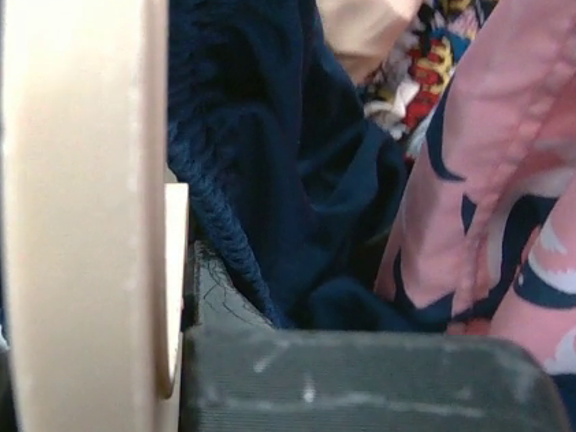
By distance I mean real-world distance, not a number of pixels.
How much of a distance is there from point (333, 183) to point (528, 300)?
126 millimetres

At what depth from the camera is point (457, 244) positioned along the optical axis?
0.898 feet

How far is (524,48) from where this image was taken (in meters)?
0.21

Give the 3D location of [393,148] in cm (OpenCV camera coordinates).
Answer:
(6.1, -4.1, 36.6)

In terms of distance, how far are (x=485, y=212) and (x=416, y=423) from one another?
23.9 centimetres

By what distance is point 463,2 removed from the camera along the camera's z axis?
47.9cm

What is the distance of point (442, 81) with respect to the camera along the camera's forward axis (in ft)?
1.36

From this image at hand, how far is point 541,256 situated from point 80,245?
0.725 feet

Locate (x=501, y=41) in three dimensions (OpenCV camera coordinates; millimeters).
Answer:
(73, -61, 214)

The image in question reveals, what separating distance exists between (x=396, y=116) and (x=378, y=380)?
0.38 meters

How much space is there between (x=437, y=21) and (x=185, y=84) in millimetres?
338

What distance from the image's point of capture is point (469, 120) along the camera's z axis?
0.23 m

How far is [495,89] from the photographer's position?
22.3 cm

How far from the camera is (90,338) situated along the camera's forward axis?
0.03 meters

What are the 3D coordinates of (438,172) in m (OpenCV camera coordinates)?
(0.060, -0.018, 0.254)

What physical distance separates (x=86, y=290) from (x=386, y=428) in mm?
18

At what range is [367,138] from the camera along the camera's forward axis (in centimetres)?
35.5

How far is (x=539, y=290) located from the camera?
23.9cm
